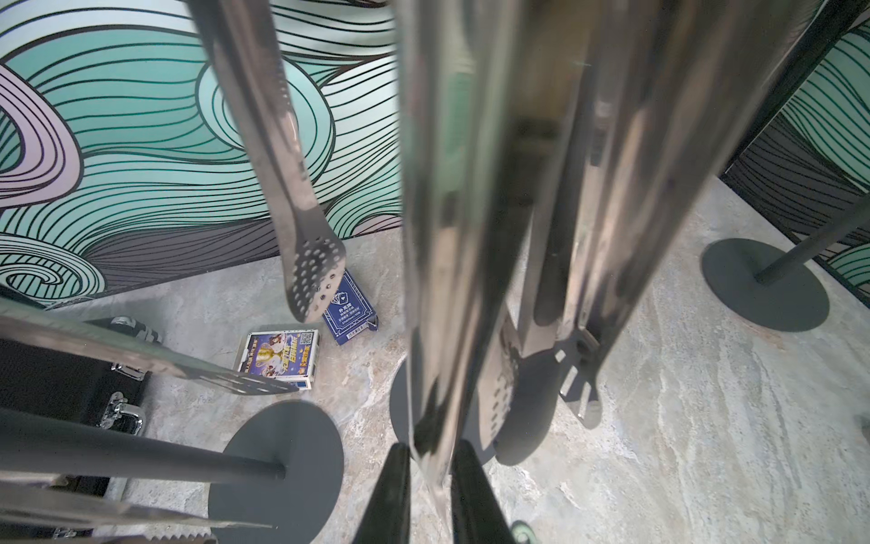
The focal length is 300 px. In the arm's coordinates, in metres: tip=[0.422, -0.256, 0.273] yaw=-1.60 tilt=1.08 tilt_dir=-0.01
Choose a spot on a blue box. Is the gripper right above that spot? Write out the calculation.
Blue box: at (349, 316)
Going straight down, the gripper lands at: (440, 489)
Gap right in the image ≈ -0.116 m
Gap up in the image ≈ 0.179 m
Image right, in the arm's axes = (cos(yaw), sin(yaw)) = (cos(-1.60), sin(-1.60)) = (-0.029, -1.000)
Image up, in the arm's axes = (-sin(yaw), cos(yaw)) = (1.000, -0.029)
Move = gap right × image right + gap up × image up = -0.116 × (-0.029, -1.000) + 0.179 × (1.000, -0.029) = (0.182, 0.111) m
Goal = tip + move = (0.422, -0.256) + (0.182, 0.111) = (0.604, -0.145) m
Length of the move = √(0.182² + 0.111²) = 0.213 m
Lined up (within 0.02 m)? 0.213 ≥ 0.02, so no
